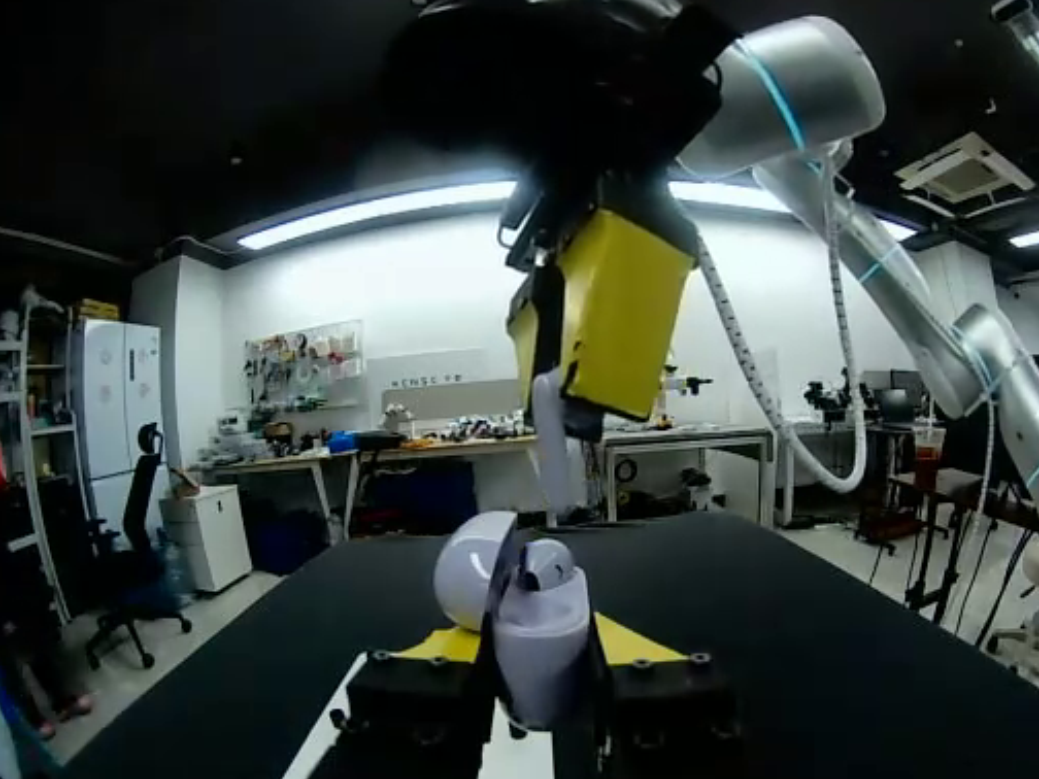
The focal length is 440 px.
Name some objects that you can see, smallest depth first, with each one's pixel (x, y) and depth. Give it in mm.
- white drawer cabinet: [209, 530], 1974 mm
- white workbench: [759, 439], 2284 mm
- dark blue storage bin: [279, 545], 2443 mm
- white workbench: [314, 464], 2519 mm
- white workbench: [526, 444], 2601 mm
- white pegboard: [328, 363], 2978 mm

